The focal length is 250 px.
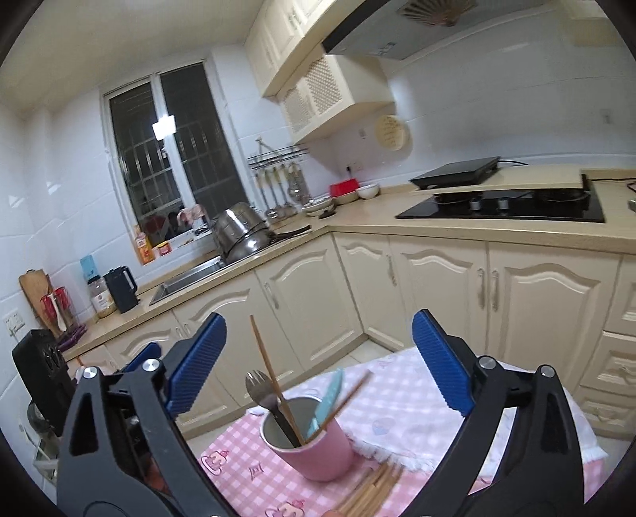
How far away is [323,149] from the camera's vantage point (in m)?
1.830

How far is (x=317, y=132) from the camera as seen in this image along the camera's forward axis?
153.5 cm

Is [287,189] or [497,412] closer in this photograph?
[497,412]

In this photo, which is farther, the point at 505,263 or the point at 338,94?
the point at 338,94

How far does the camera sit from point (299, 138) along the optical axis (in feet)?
5.246

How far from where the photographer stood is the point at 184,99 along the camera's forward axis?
4.457 feet

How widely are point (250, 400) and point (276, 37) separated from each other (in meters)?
2.095

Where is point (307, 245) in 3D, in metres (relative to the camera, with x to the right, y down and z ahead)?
(-0.063, 0.002, 1.198)

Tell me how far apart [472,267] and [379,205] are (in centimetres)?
72.0

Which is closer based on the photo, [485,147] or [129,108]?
[485,147]

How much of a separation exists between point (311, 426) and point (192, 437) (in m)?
1.349

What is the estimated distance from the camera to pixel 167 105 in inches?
51.31

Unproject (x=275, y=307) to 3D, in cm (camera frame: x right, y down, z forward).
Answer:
(-21.5, 30.0, 113.6)

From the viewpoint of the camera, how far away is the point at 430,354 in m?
0.092

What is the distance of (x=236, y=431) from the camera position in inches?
12.10

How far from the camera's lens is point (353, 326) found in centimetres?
137.9

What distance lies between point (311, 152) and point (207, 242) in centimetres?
101.1
